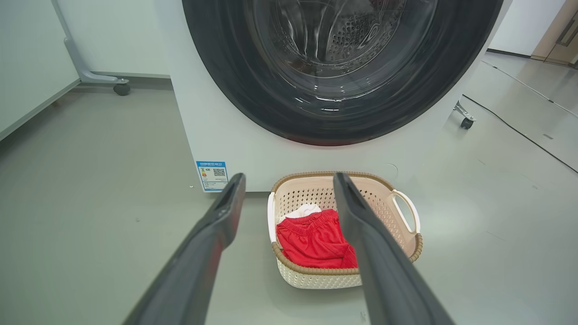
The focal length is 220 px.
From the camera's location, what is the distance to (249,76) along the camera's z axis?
0.394 m

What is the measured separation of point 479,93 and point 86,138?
239.8cm

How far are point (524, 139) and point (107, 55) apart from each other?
2.250 metres

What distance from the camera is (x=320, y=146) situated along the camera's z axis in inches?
20.78

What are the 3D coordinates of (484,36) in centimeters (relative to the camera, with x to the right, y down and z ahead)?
(34.0, -24.1, 36.3)

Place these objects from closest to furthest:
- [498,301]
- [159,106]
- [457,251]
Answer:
1. [498,301]
2. [457,251]
3. [159,106]

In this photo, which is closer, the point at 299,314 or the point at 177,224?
the point at 299,314

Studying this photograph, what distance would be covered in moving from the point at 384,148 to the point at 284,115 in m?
0.277

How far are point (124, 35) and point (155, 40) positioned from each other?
0.140 m

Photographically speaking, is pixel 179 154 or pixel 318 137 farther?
pixel 179 154

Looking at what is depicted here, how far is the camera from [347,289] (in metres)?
0.491

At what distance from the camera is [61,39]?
0.879m

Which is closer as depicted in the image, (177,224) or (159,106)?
(177,224)

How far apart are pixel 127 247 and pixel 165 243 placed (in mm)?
90

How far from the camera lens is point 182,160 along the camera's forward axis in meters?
0.762

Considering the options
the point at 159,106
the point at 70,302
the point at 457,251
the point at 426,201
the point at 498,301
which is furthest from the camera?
the point at 159,106

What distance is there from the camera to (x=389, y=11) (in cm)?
39.1

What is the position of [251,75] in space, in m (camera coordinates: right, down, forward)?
(-0.071, -0.179, 0.395)

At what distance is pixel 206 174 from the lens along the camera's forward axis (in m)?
0.578

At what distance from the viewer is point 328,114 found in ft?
1.480

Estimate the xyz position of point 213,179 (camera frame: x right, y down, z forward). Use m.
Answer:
(-0.206, 0.016, 0.590)

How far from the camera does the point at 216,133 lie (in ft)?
1.613

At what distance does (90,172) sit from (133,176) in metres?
0.142
